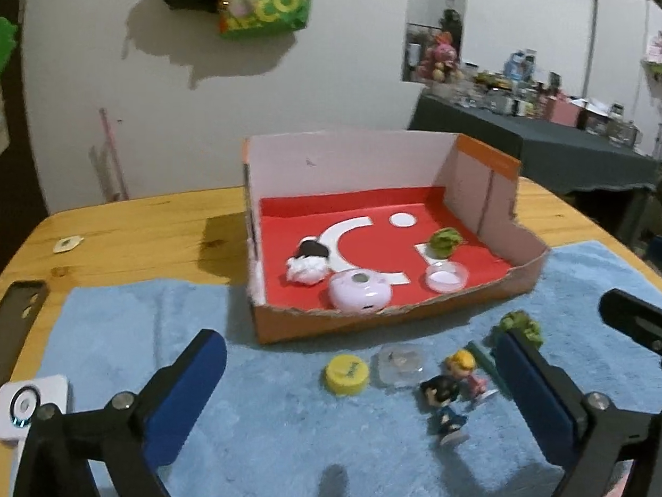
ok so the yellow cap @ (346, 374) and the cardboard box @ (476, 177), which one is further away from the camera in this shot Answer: cardboard box
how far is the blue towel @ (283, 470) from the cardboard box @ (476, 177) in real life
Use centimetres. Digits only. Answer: 37.7
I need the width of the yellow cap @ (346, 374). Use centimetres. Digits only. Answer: 3.1
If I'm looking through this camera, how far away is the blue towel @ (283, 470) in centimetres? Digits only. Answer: 15.9
